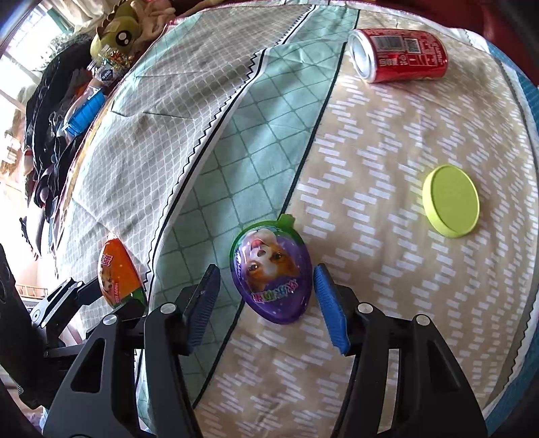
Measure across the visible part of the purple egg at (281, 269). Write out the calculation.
True span: about 4.9 cm
Edges: (236, 286), (310, 259)
Span in pixels = sqrt((310 - 236)^2 + (286 - 259)^2) = 79 px
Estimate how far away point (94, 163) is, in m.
0.238
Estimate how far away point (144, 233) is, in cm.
17.7
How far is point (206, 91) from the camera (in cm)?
19.9
